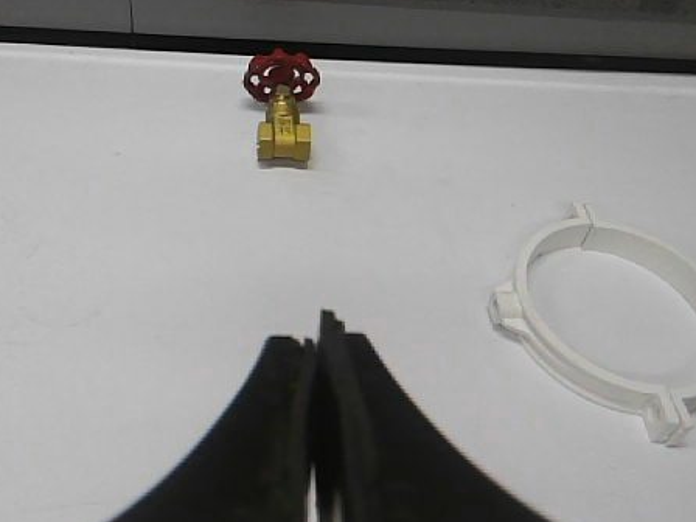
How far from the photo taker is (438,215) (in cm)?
48.4

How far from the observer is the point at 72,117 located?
1.630 feet

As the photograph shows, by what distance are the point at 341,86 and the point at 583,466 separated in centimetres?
31.2

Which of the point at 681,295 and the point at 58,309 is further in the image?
the point at 681,295

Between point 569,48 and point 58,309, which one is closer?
point 58,309

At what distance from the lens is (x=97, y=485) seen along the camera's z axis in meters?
0.34

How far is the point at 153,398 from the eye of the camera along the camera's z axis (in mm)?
373

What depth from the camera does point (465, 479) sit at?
0.266ft

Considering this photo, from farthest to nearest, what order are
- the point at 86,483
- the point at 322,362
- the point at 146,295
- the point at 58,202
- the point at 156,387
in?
the point at 58,202 > the point at 146,295 > the point at 156,387 > the point at 86,483 > the point at 322,362

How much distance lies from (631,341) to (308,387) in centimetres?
37.0

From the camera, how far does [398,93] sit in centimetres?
56.1

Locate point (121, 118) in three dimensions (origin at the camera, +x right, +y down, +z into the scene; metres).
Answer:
(-0.152, -0.096, 0.502)

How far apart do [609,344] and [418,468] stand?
380 mm

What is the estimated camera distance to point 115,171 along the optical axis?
46.9 cm

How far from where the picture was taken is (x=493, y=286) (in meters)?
0.45

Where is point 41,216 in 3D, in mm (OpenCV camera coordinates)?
(-178, -26, 437)

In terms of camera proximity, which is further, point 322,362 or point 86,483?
point 86,483

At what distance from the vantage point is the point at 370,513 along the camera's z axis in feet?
0.24

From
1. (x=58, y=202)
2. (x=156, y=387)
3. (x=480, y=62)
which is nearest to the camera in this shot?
(x=156, y=387)

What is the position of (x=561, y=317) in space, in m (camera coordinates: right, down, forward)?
(0.121, 0.032, 0.443)

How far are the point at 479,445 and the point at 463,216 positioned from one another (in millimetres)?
157

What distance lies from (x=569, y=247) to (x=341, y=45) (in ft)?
0.77

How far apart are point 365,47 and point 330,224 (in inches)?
7.40
